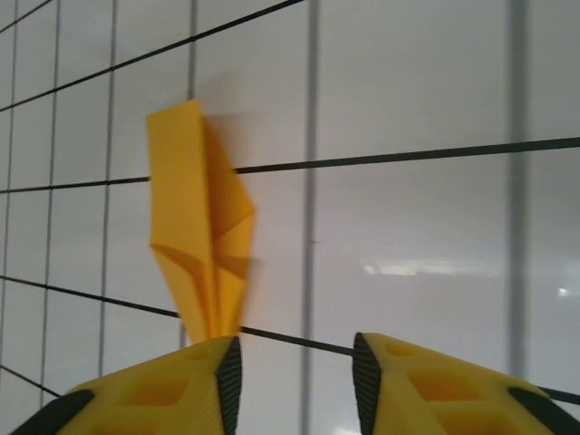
The creased plane @ [199, 236] lies at roughly 22 cm from the camera.
The distance from the camera to the spot at pixel [426, 418] is 5 cm.
Of the spot at pixel [75, 301] and the spot at pixel [578, 300], nearest the camera position is the spot at pixel [578, 300].
The photo places the spot at pixel [48, 256] at a depth of 36 cm.
Seen from the camera, the spot at pixel [223, 43] lies at a depth of 24 cm.
Going straight from the spot at pixel [413, 159] to the creased plane @ [199, 236] covers 13 cm.
Seen from the camera, the spot at pixel [413, 159] lies at a depth of 17 cm.
